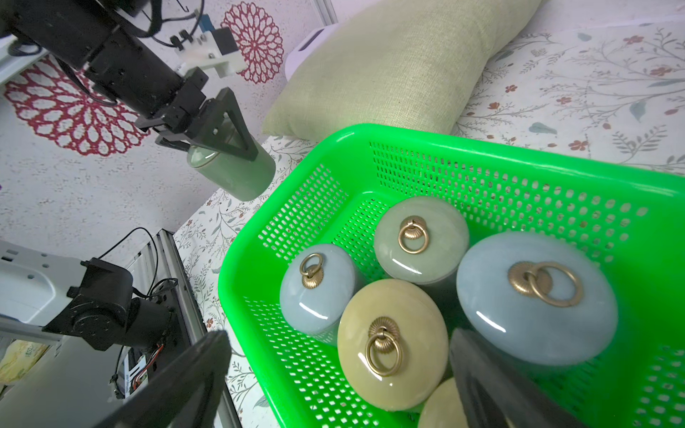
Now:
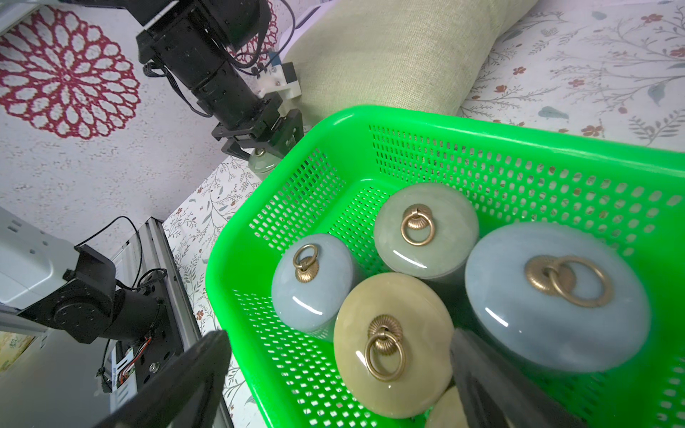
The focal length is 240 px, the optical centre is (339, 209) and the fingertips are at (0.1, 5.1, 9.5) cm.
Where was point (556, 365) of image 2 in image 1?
[539, 361]
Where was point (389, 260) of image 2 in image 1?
[388, 268]
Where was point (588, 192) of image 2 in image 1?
[568, 203]
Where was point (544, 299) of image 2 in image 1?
[524, 301]
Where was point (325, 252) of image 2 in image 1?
[329, 260]
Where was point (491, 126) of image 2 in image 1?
[480, 144]
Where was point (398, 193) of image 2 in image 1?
[397, 205]
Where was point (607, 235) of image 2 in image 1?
[589, 244]
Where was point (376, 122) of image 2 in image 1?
[376, 139]
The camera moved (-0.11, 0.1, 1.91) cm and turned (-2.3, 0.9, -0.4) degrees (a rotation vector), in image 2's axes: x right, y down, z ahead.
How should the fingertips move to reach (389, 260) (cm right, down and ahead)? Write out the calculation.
In image 1: (388, 268)
Lens distortion: small
Without the rotation = (388, 268) rotated by (2.3, -0.9, 0.4) degrees = (383, 258)
Disparity in x = 383 - 389 = -6 px, too small to triangulate
Depth by eye ~ 18.8 cm
Right of the camera ~ 3.9 cm
Down from the camera ~ 3.7 cm
From the fingertips = (right, down, depth) - fingertips = (3.9, 3.7, 18.8) - (0.1, 5.1, 9.5) = (3.8, -1.4, 9.3) cm
Would the fingertips close on that exact spot? no
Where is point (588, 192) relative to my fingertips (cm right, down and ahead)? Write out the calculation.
In image 1: (568, 203)
Lens distortion: small
Without the rotation = (568, 203) rotated by (2.3, -0.9, 0.4) degrees = (561, 195)
Disparity in x = 561 - 588 = -27 px
Pixels from centre = 561 - 339 = 222 px
Depth = (focal length * move right - pixels from centre * move ahead) / disparity = (240 * (-0.11) - 222 * 1.91) / (-27) = (-26.4 - 424.02) / (-27) = -450.42 / (-27) = 16.7 cm
Right of the camera = (x - centre x) * depth / focal length = (588 - 339) * 16.7 / 240 = 17.3 cm
Down from the camera = (y - centre y) * depth / focal length = (192 - 209) * 16.7 / 240 = -1.2 cm
From the fingertips = (right, down, depth) - fingertips = (17.3, -1.2, 16.7) - (0.1, 5.1, 9.5) = (17.2, -6.3, 7.2) cm
Would the fingertips close on that exact spot? no
